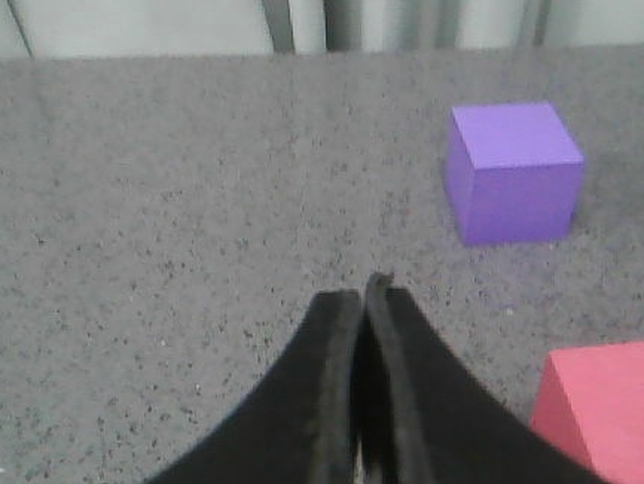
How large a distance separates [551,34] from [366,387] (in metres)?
0.598

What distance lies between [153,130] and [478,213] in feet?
0.809

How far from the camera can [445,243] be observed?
1.401 feet

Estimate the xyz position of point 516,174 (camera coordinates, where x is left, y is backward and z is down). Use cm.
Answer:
(-10.5, -38.9, -3.6)

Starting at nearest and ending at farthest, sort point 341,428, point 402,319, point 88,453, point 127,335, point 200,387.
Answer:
point 341,428 → point 402,319 → point 88,453 → point 200,387 → point 127,335

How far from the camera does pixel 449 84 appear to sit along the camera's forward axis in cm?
55.9

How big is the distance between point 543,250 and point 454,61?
0.226 metres

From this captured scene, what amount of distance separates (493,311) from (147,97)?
31.5 centimetres

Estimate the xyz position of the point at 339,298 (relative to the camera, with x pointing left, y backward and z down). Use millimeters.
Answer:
(-3, -117, 9)

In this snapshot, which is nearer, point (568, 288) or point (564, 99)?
point (568, 288)

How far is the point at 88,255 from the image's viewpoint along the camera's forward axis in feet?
1.418

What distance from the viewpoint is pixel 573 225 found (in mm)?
434

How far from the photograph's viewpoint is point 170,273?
419 mm

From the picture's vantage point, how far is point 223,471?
0.231 feet

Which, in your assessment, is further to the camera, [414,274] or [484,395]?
[414,274]

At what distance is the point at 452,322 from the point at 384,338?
0.290m

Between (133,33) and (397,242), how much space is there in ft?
1.015

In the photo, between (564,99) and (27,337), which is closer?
(27,337)

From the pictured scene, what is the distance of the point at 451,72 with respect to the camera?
0.572 meters

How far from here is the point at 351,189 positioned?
1.530 ft

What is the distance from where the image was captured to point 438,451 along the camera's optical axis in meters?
0.073

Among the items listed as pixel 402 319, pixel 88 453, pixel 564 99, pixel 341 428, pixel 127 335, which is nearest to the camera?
pixel 341 428

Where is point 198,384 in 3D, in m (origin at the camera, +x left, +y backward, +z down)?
(0.059, -0.364, 0.068)
